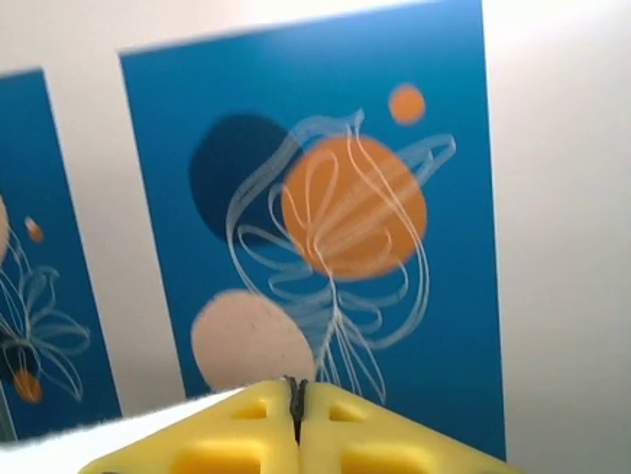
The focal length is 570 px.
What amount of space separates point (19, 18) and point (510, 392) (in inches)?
29.10

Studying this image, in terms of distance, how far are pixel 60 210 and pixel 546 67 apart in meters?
0.629

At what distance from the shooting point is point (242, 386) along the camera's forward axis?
0.753 meters

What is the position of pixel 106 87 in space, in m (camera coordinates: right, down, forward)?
(-0.258, -0.184, 0.682)

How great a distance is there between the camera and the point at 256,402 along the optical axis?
83mm

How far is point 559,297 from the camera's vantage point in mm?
576

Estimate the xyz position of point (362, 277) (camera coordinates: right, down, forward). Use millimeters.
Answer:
(52, 45, 644)

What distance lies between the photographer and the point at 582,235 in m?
0.550

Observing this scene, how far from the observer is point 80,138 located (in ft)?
2.359

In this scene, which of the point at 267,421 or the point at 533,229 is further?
the point at 533,229

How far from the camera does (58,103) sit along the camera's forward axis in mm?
714

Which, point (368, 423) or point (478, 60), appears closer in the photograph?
point (368, 423)

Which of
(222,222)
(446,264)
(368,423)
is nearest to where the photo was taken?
(368,423)

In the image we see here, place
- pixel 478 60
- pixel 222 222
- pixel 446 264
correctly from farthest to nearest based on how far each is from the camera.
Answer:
pixel 222 222, pixel 446 264, pixel 478 60

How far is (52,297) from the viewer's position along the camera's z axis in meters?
0.829

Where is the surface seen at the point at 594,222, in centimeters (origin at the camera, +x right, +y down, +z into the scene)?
(26.2, -1.4, 54.3)

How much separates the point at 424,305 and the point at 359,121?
0.692 ft

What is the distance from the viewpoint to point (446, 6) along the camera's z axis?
0.525 m

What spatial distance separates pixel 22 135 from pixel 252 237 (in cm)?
36.1

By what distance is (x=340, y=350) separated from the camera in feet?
2.241

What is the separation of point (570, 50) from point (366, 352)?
0.383m

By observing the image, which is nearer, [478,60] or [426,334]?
[478,60]

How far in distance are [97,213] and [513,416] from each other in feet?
1.854
